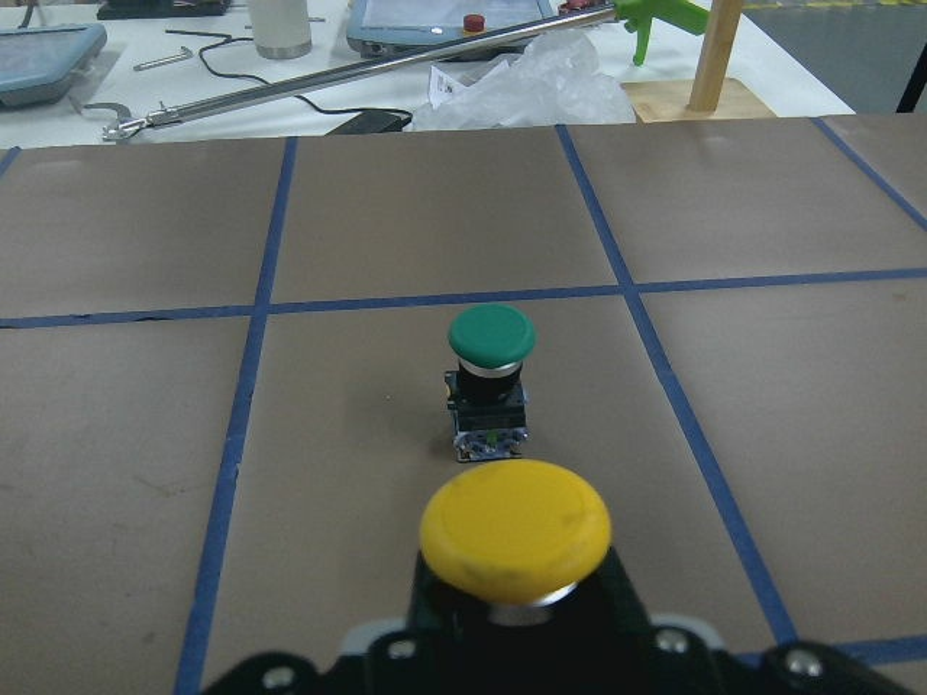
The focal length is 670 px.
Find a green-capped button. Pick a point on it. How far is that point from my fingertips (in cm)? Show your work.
Where the fingertips would meet: pixel (516, 595), depth: about 16.0 cm
Green-capped button: pixel (490, 336), depth: about 29.2 cm
Ahead = object depth - fingertip depth = 29.2 - 16.0 = 13.2 cm
Right of the fingertips: about -0.3 cm
Down from the fingertips: about -6.3 cm
Distance = sqrt(ahead^2 + right^2 + down^2) = sqrt(13.2^2 + (-0.3)^2 + (-6.3)^2) = 14.6 cm
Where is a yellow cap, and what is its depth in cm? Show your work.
Position in the image: (516, 529)
Edge pixels: (433, 570), (594, 490)
Size in the image = sqrt((594 - 433)^2 + (570 - 490)^2) = 180 px
Real size: about 3.9 cm
Distance = focal length * real size / size in the image = 670 * 3.9 / 180 = 14.5 cm
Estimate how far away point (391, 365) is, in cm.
38.8
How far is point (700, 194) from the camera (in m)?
0.521
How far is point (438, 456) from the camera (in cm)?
34.0
